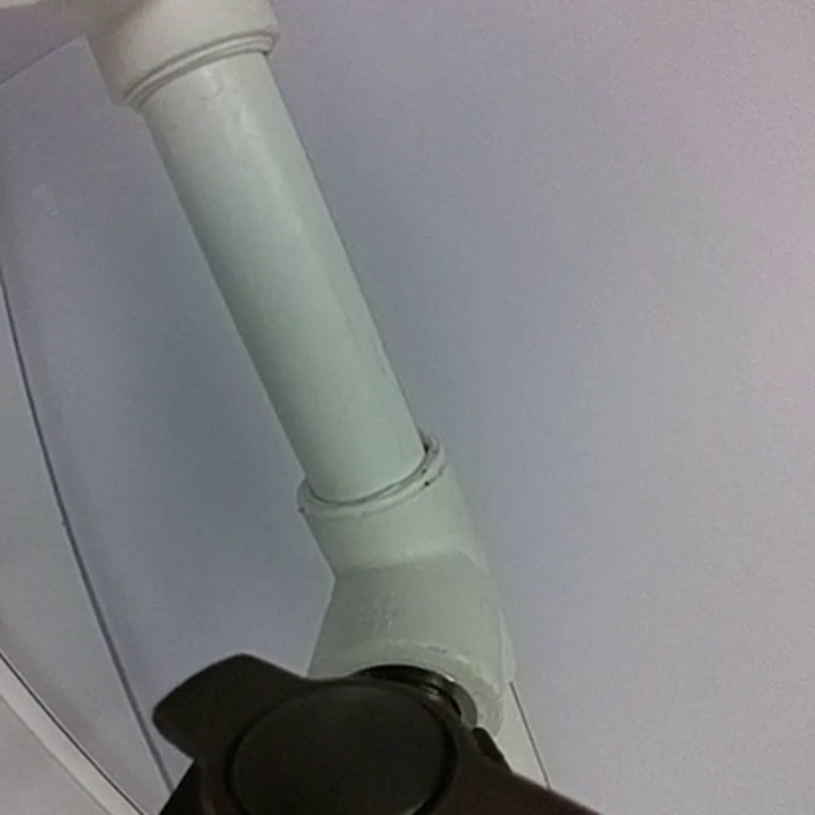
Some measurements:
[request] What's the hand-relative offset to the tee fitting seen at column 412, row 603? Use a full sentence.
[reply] Getting the fingertips onto the tee fitting seen at column 412, row 603 requires moving 1.2 centimetres right, 0.2 centimetres up and 3.4 centimetres forward.
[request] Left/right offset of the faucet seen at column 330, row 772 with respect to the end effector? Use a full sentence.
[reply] Measured sideways from the fingers, the position of the faucet seen at column 330, row 772 is 0.2 centimetres left.
